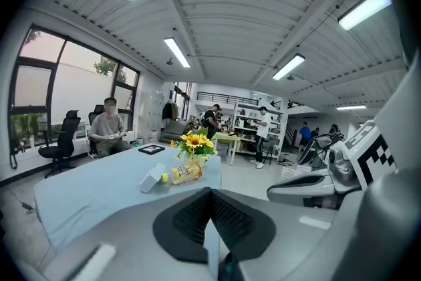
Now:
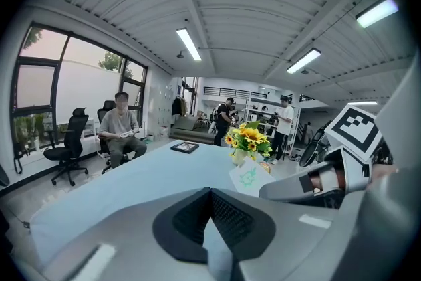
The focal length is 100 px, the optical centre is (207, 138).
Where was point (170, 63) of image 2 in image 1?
[161, 69]
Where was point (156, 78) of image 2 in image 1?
[147, 83]
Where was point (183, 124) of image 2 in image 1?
[173, 128]
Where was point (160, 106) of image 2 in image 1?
[150, 110]
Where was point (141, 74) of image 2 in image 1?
[133, 78]
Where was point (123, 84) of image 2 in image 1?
[115, 88]
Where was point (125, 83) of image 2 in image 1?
[117, 88]
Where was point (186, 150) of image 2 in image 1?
[151, 152]
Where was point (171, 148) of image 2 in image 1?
[139, 150]
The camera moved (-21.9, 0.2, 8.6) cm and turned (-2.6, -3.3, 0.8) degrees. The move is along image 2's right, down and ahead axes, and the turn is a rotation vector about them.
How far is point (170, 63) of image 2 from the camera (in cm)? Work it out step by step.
Match in image 1: (161, 69)
Lens distortion: too large to triangulate
Depth ≈ 326.7 cm
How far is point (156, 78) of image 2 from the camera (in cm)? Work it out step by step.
Match in image 1: (147, 83)
Lens distortion: too large to triangulate
Depth ≈ 307.6 cm
